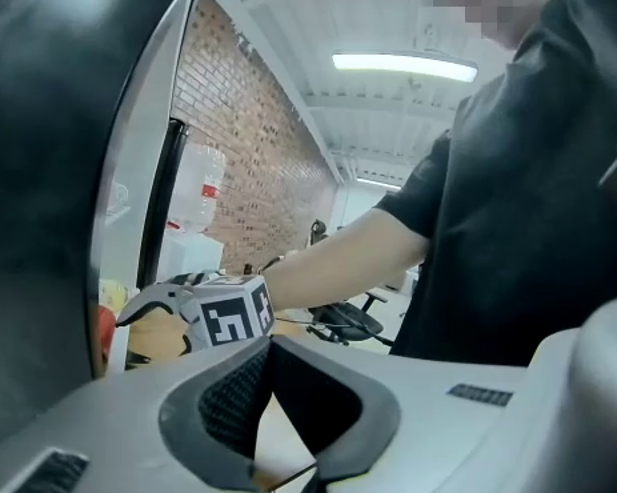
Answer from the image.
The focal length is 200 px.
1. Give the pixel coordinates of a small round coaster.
No small round coaster in view, so I can't say.
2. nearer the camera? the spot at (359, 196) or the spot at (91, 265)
the spot at (91, 265)
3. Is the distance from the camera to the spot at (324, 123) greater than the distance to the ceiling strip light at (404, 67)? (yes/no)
yes
